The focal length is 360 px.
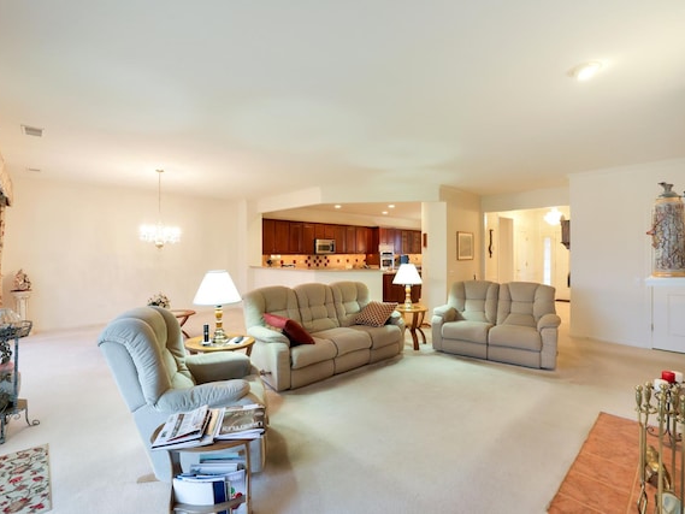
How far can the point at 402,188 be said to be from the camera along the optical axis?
657 cm

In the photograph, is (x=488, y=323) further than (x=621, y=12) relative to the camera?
Yes

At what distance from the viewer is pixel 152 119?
10.7 ft

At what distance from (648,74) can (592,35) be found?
84 centimetres

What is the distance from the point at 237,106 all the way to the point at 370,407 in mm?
2841

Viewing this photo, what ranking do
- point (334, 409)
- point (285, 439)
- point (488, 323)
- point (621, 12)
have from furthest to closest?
point (488, 323)
point (334, 409)
point (285, 439)
point (621, 12)

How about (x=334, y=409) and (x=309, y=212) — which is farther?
(x=309, y=212)

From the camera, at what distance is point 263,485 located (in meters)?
2.13

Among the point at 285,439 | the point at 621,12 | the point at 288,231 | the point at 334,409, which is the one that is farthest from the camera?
the point at 288,231

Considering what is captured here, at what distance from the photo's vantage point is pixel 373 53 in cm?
227

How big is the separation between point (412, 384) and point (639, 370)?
276 cm

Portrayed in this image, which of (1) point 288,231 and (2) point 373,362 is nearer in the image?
(2) point 373,362

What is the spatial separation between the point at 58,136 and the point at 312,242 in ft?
19.8

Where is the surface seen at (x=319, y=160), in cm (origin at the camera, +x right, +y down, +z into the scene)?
(-32, -129, 485)

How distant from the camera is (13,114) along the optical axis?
3.14m

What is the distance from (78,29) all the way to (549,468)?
12.6 feet

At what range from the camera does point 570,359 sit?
472cm

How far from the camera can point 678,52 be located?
7.66 feet

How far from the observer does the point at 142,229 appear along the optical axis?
6.11 metres

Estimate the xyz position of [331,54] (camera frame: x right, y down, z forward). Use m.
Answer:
(-0.07, -1.27, 2.27)

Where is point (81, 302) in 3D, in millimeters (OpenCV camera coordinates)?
(-4721, 826, 6367)

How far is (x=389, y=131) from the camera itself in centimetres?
374

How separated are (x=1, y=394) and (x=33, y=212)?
449cm
